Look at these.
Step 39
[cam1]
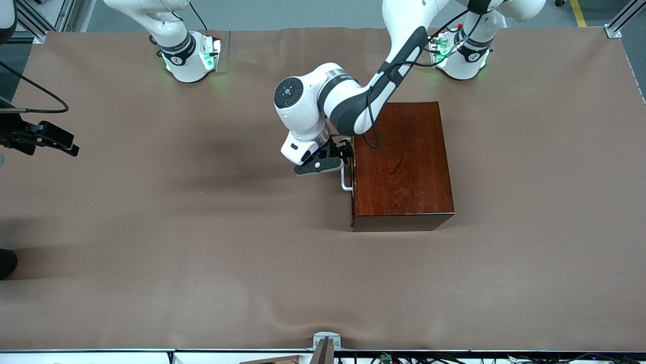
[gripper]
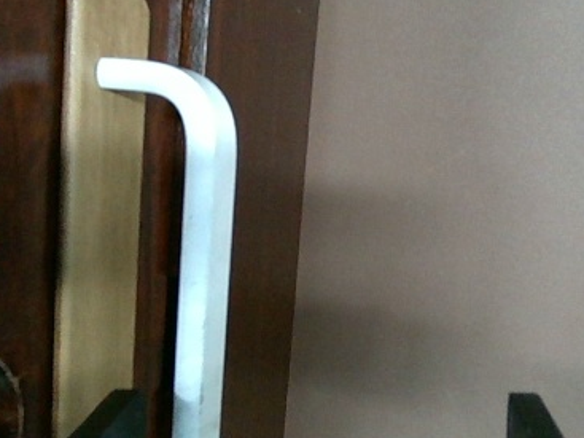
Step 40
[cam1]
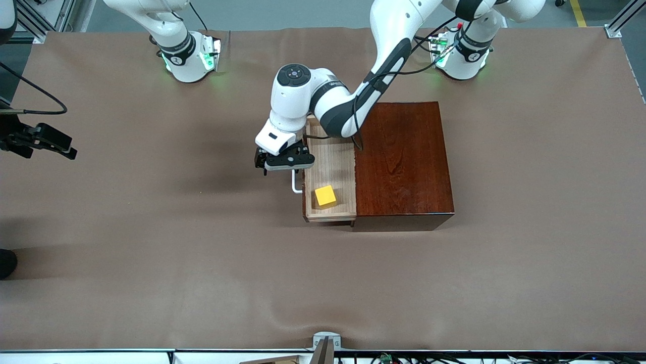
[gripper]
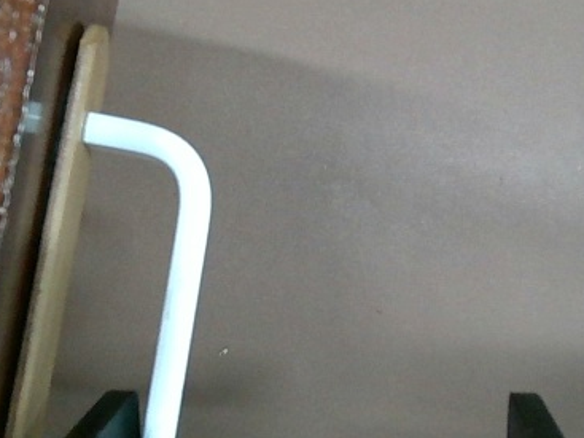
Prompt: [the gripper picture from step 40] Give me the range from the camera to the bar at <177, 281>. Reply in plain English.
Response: About 137 millimetres.

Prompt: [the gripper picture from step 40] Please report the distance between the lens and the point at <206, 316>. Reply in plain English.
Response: 293 millimetres.

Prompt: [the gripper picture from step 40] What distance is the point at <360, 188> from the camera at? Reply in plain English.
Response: It's roughly 304 millimetres from the lens.

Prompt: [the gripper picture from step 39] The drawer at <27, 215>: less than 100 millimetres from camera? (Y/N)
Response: N.

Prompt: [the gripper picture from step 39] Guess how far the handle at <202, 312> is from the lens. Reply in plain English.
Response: It's about 150 millimetres away.

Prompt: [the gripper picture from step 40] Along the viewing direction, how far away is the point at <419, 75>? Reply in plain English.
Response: Its depth is about 309 millimetres.

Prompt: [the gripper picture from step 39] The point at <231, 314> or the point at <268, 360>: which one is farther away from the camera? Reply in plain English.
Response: The point at <268, 360> is deeper.

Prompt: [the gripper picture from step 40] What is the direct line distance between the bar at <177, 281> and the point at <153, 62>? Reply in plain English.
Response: Looks like 182 millimetres.

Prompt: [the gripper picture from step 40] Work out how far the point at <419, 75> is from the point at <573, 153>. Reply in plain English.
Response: About 97 millimetres.

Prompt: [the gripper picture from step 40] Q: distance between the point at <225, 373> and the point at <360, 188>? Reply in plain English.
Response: That's roughly 108 millimetres.

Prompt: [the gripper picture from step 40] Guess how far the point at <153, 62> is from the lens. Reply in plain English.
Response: Its depth is about 292 millimetres.

